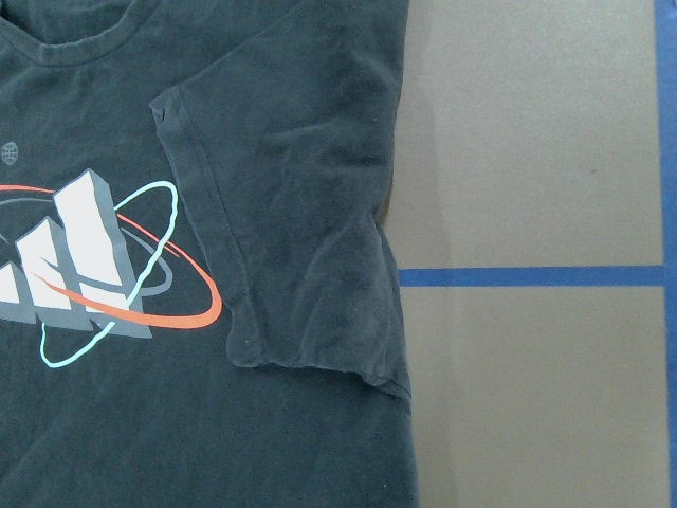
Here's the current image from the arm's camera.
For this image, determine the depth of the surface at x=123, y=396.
~32.8 cm.
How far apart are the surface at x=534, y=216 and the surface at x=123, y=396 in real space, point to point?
~28.1 cm.
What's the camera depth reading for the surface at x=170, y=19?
~32.3 cm.
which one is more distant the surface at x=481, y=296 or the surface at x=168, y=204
The surface at x=168, y=204.
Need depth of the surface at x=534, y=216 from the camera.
~25.0 cm.
